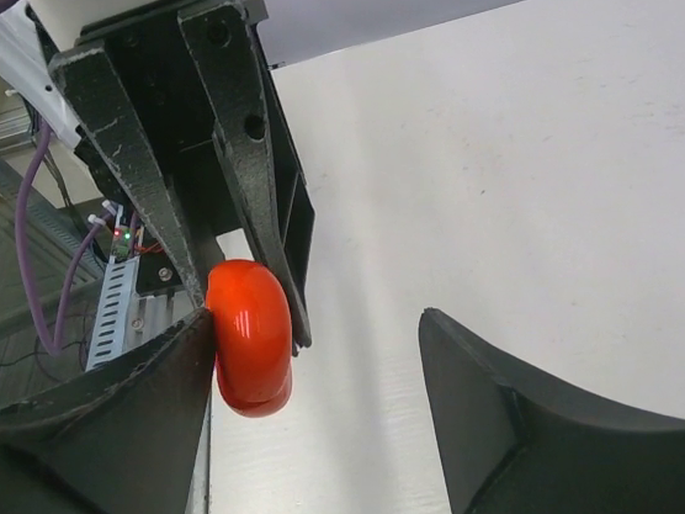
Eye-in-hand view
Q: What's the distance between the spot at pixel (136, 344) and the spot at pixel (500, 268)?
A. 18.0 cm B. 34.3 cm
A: B
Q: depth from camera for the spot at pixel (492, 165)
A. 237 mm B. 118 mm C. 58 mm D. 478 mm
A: D
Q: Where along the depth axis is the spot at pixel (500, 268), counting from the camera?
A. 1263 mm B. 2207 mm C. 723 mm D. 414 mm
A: D
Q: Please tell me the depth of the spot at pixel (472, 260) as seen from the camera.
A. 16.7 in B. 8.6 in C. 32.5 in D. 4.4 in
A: A
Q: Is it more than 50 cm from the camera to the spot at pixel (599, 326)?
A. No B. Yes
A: A
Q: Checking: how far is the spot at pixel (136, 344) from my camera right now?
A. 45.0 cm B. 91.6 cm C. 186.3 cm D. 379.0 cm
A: A
